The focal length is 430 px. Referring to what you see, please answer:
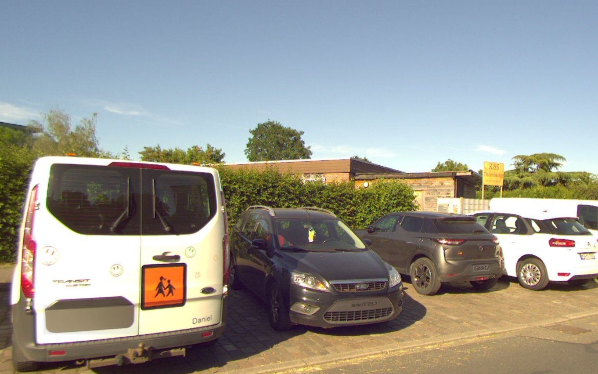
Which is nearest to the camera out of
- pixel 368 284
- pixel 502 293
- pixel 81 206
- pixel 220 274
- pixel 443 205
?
pixel 81 206

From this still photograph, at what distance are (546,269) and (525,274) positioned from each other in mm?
486

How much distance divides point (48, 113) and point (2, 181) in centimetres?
5980

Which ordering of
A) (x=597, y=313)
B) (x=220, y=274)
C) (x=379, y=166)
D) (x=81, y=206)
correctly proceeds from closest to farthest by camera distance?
(x=81, y=206) → (x=220, y=274) → (x=597, y=313) → (x=379, y=166)

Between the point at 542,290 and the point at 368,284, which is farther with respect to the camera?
the point at 542,290

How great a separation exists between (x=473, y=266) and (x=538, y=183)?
24.0 metres

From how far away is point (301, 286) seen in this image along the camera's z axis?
5.24m

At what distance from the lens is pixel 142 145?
7072 cm

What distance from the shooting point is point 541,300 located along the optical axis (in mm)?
7723

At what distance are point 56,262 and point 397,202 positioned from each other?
1222cm

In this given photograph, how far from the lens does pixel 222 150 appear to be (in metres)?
68.0

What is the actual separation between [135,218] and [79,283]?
671 millimetres

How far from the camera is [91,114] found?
61.9 metres

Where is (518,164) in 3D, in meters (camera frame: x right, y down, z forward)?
(16.61, -1.65, 32.05)

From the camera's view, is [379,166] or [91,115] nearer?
[379,166]

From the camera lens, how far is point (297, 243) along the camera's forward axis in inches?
329

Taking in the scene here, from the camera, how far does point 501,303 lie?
7.48 m

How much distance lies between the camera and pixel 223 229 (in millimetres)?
4427

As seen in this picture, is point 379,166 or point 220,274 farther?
point 379,166

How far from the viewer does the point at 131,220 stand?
3810 mm

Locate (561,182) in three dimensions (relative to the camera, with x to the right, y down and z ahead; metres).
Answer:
(19.52, -0.32, 31.26)

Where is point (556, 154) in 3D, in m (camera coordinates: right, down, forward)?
(18.76, -2.29, 30.83)

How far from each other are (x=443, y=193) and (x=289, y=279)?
44.4 feet
